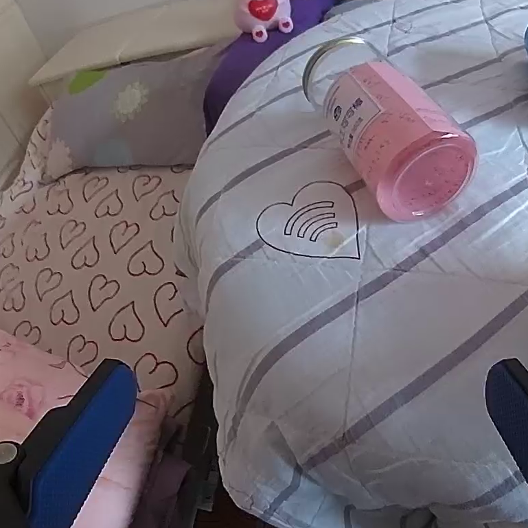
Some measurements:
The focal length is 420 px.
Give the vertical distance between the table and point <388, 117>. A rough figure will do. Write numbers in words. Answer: six centimetres
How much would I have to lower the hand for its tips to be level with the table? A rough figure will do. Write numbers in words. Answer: eight centimetres
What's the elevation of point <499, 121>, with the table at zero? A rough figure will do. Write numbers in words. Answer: zero centimetres
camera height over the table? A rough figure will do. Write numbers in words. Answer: twenty centimetres
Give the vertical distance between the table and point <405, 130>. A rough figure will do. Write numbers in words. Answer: six centimetres
